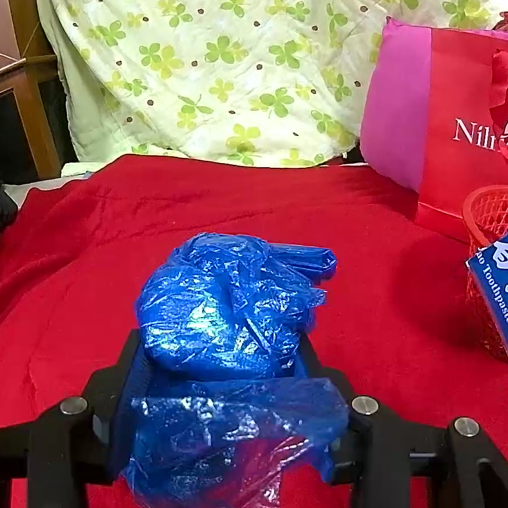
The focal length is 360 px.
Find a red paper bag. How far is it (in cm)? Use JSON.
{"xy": [493, 116], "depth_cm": 35.6}
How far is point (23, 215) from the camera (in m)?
0.77
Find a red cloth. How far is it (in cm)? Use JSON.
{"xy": [42, 310], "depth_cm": 51.7}
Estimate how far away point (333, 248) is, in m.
0.52
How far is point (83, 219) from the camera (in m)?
0.71
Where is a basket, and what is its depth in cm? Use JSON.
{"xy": [493, 211], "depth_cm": 35.8}
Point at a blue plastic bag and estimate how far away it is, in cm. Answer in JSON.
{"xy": [226, 308], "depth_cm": 10.4}
